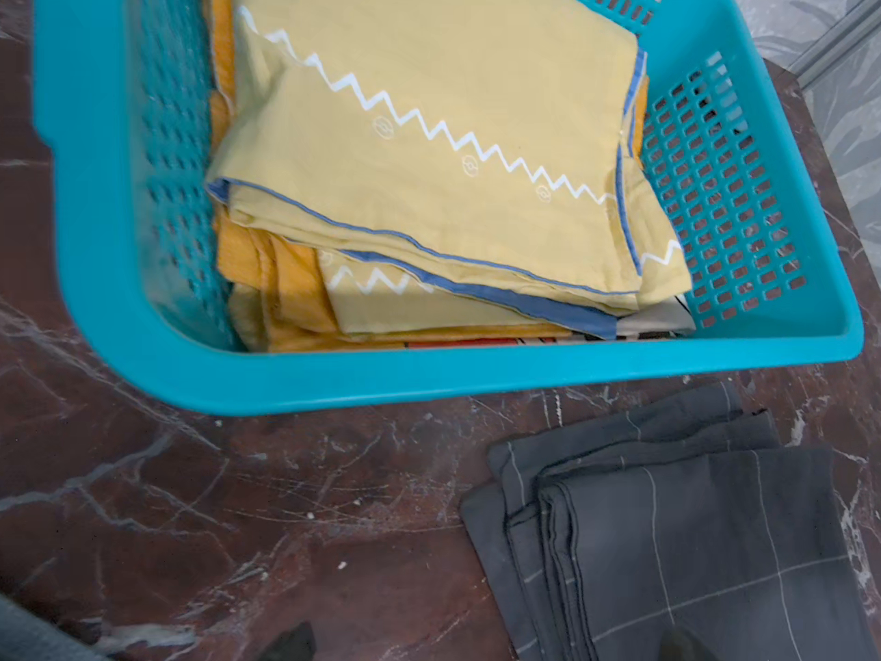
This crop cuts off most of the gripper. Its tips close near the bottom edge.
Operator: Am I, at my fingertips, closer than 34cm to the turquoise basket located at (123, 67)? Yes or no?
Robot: yes
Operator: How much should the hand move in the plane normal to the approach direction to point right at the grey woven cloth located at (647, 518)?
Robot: right by 9.5cm / down by 9.3cm
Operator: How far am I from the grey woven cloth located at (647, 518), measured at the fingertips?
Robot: 19.4cm
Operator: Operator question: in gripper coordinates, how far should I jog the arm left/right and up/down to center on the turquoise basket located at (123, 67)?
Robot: left by 8.5cm / up by 10.3cm
